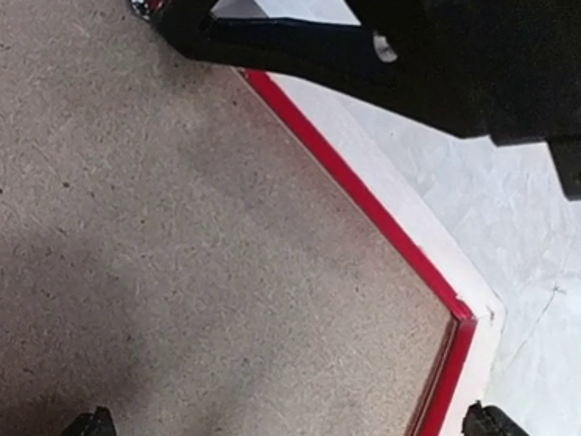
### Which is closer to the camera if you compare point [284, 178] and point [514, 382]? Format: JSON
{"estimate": "point [284, 178]"}

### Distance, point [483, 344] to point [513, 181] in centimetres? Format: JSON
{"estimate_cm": 9.7}

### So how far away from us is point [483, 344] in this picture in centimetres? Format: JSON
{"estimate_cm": 19.0}

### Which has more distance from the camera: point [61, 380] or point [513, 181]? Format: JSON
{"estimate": "point [513, 181]"}

